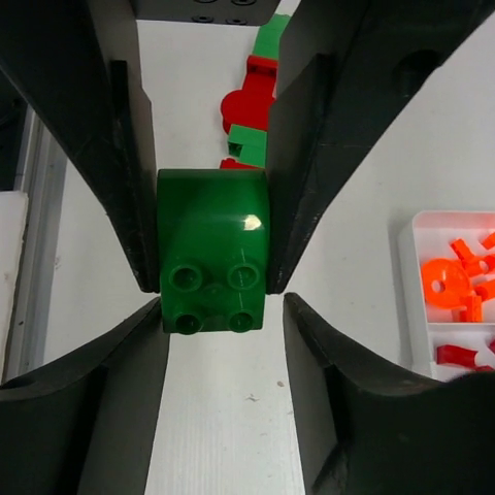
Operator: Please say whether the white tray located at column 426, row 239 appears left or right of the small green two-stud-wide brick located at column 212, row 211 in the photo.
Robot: right
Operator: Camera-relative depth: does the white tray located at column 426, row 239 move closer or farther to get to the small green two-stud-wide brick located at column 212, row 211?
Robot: closer
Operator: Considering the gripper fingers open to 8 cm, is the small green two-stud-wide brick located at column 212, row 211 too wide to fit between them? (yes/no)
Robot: No.
